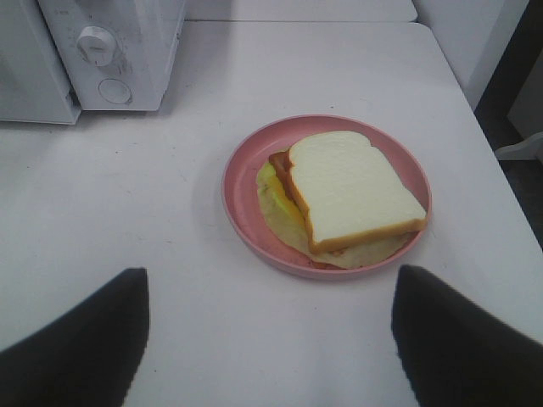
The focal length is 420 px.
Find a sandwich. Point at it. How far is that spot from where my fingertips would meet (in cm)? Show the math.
Where the fingertips would meet: pixel (271, 297), depth ~ 12.0 cm
Sandwich: pixel (334, 201), depth ~ 38.8 cm
Forward = object depth - fingertip depth = 38.8 - 12.0 = 26.8 cm
Right of the fingertips ~ 5.8 cm
Down from the fingertips ~ -1.8 cm
Total distance = sqrt(forward**2 + right**2 + down**2) = sqrt(26.8**2 + 5.8**2 + (-1.8)**2) = 27.5 cm
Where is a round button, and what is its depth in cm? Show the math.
Pixel: (114, 91)
Edge pixels: (99, 91), (131, 91)
Apparent span = 131 - 99 = 32 px
Actual span ~ 3.6 cm
Depth = focal length * actual span / apparent span = 420 * 3.6 / 32 = 47.2 cm
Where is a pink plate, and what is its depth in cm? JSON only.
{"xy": [280, 135], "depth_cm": 48.9}
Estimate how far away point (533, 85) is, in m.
1.355
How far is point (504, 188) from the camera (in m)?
0.472
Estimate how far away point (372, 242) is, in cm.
38.5
